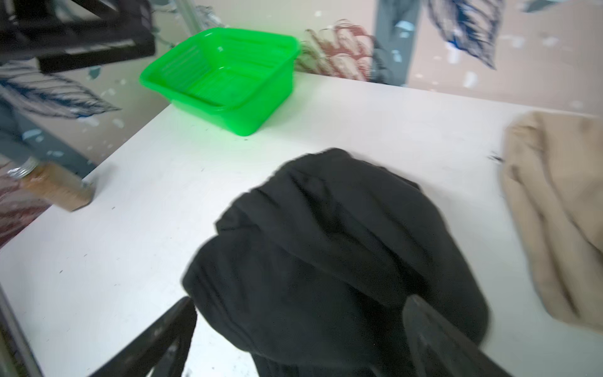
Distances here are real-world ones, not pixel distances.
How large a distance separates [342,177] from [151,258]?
34.0 centimetres

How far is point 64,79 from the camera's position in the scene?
48.1 cm

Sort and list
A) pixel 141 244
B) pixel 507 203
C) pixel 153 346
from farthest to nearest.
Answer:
pixel 141 244 → pixel 507 203 → pixel 153 346

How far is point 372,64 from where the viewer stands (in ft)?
1.612

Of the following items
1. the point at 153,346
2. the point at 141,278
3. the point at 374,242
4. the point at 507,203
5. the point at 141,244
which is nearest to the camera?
the point at 153,346

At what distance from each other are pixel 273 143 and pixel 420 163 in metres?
0.279

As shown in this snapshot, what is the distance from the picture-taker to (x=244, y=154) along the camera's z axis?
44.7cm

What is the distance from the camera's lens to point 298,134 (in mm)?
450

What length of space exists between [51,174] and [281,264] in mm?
489

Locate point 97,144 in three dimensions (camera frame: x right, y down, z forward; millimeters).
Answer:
(-542, -100, 564)

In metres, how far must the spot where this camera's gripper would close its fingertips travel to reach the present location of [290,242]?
0.101

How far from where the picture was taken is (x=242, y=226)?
237mm

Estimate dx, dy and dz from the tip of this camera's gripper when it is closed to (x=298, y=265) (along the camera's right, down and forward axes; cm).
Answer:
(-0.1, 2.2, 10.7)

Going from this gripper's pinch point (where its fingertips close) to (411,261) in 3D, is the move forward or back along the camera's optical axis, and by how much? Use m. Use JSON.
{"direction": "forward", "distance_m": 0.077}

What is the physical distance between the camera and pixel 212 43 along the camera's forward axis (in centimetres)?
62.5

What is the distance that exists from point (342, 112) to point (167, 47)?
567mm

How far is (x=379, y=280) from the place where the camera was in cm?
17.3

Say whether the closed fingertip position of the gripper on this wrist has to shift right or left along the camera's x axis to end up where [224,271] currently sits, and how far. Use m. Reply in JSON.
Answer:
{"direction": "left", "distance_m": 0.074}

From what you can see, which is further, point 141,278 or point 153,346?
point 141,278

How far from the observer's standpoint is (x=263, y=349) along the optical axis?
0.626 feet

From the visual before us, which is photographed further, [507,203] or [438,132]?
[438,132]

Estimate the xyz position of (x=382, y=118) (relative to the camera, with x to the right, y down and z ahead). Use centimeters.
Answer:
(16.6, -12.7, 43.1)

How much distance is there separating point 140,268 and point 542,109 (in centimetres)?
74.4

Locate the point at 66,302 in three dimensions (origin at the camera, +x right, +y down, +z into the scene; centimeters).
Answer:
(-37.4, 17.5, 33.7)

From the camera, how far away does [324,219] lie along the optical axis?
0.214 m

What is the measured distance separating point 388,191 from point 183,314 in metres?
0.186
